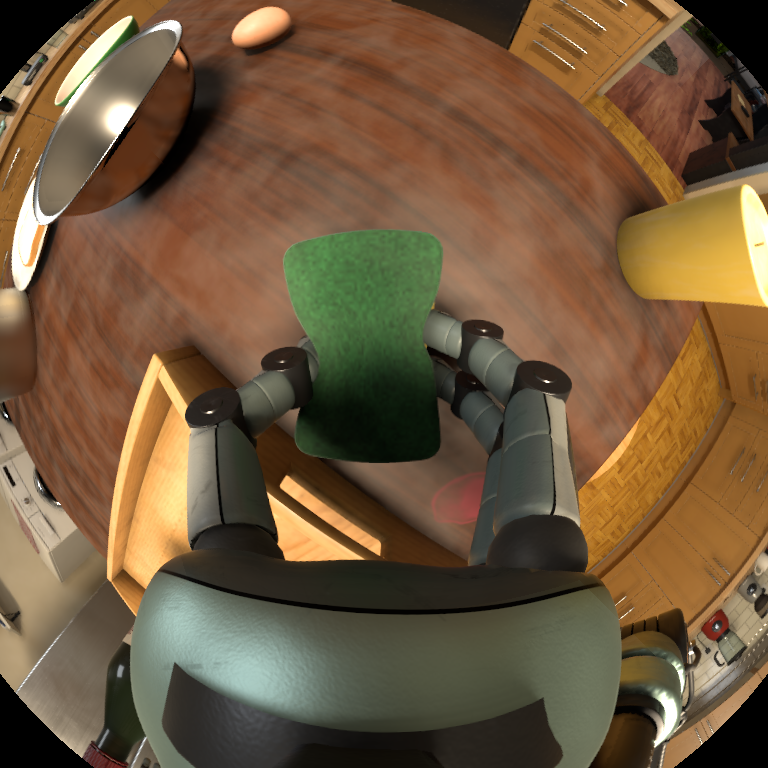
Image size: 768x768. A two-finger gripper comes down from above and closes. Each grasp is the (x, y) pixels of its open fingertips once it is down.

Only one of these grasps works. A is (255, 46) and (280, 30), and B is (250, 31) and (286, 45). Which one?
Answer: B

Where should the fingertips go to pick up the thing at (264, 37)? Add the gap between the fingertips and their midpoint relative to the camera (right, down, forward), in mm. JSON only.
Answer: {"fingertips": [[239, 58], [296, 20]], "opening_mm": 65, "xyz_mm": [-101, -303, 103]}

